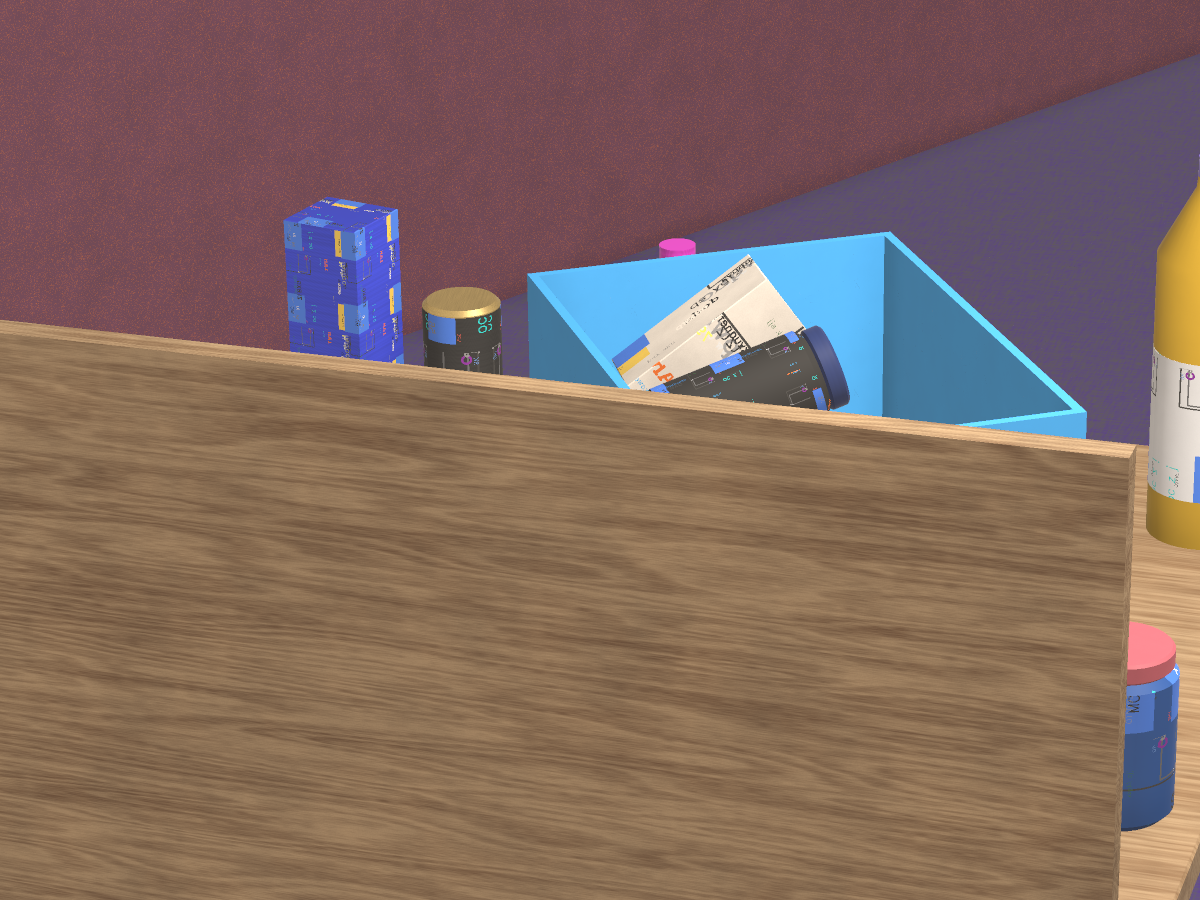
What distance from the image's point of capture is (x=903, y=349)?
10.022 feet

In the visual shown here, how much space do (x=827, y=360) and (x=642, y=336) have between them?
0.176 metres

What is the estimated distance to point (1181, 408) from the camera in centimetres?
299.1

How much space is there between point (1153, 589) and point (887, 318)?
31.2cm

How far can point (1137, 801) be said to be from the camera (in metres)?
2.594

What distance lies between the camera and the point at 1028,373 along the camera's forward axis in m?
2.798

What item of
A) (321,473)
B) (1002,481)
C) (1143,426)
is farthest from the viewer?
(1143,426)

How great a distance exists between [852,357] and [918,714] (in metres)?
0.916

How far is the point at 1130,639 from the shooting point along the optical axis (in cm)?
259.6

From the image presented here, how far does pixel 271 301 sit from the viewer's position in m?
5.833

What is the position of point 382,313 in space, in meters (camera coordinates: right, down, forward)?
(-0.182, -0.114, 3.220)

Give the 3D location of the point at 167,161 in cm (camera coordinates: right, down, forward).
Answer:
(-63.0, -42.0, 561.4)

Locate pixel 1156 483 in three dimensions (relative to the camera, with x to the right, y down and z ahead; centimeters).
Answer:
(43.8, 2.6, 303.5)

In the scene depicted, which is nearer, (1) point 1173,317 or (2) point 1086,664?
(2) point 1086,664

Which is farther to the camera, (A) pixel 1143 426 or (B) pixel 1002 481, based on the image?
(A) pixel 1143 426

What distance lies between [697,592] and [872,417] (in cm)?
15.1

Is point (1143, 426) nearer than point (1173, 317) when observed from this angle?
No

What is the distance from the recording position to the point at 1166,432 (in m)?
3.009

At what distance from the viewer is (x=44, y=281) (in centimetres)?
551.2

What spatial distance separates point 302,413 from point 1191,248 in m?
0.935

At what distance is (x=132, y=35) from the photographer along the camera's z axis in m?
5.505

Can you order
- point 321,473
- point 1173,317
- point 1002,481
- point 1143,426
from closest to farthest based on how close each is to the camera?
1. point 1002,481
2. point 321,473
3. point 1173,317
4. point 1143,426

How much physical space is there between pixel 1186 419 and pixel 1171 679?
0.455m
